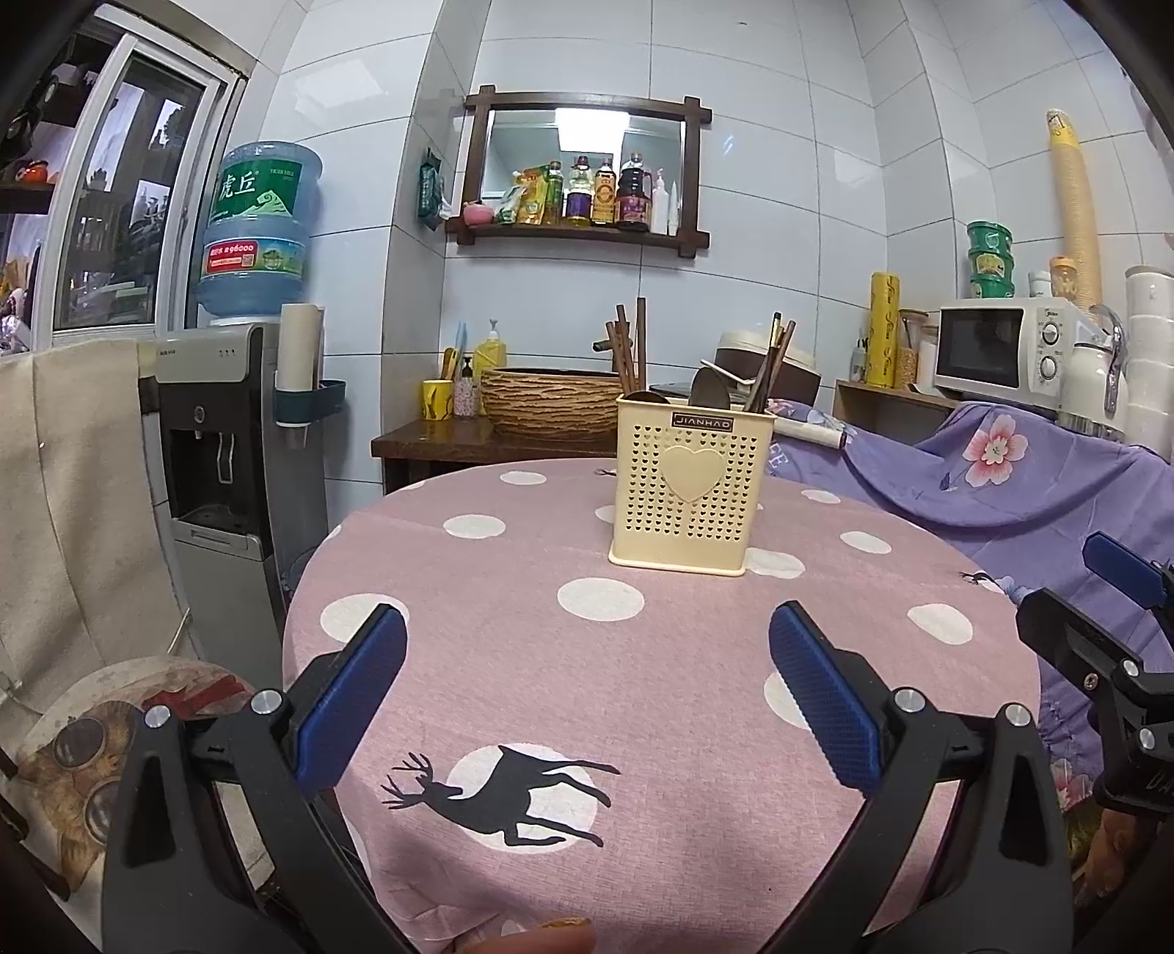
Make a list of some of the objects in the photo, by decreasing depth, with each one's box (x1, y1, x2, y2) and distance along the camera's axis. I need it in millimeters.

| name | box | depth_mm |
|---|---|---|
| yellow mug | [421, 379, 453, 420] | 1141 |
| yellow cylindrical container | [865, 272, 900, 387] | 1136 |
| wooden framed mirror | [446, 85, 712, 259] | 1129 |
| brown woven basket | [481, 368, 621, 440] | 912 |
| black water dispenser | [156, 321, 327, 688] | 699 |
| white paper cup stack | [275, 303, 324, 429] | 698 |
| blue water jug | [197, 142, 322, 317] | 611 |
| cream plastic utensil holder | [609, 398, 775, 576] | 390 |

